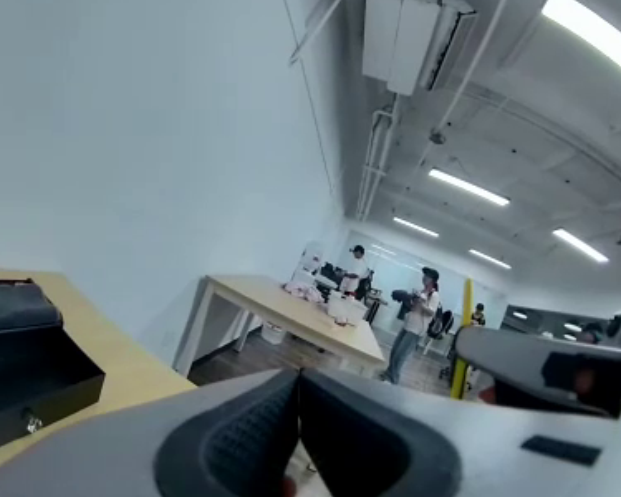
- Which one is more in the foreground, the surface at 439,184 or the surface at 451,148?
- the surface at 451,148
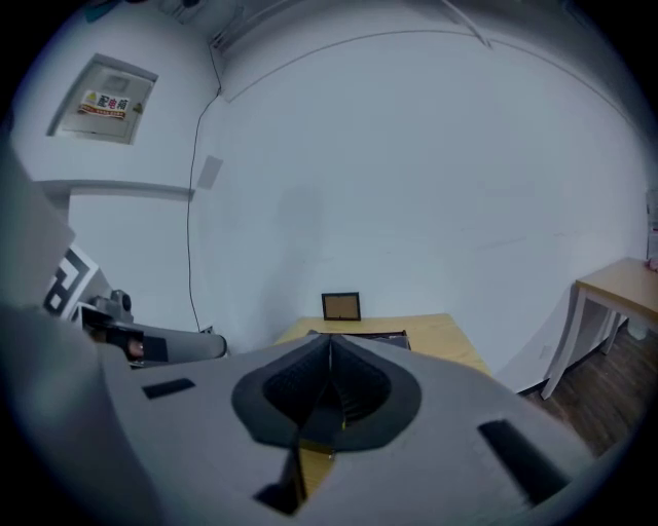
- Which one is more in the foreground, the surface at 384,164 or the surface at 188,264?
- the surface at 384,164
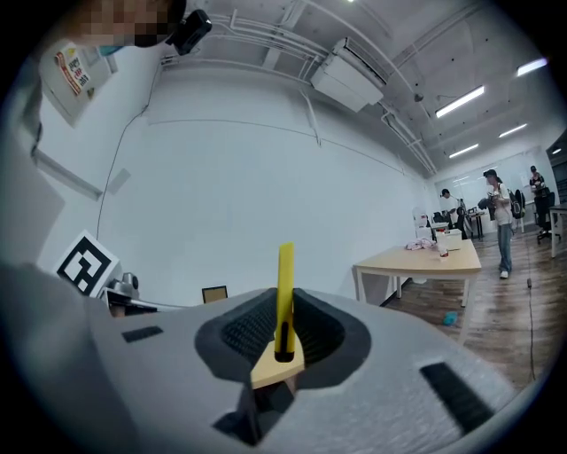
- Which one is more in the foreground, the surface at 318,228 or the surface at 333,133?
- the surface at 318,228
